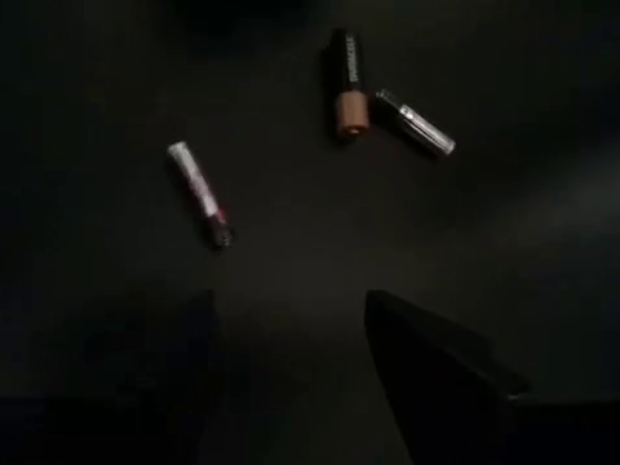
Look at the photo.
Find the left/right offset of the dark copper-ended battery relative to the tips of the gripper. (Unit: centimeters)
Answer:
3.1 cm to the right.
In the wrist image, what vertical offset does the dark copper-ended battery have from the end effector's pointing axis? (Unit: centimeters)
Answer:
5.9 cm up.
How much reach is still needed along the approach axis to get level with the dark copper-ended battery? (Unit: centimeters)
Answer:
10.4 cm.
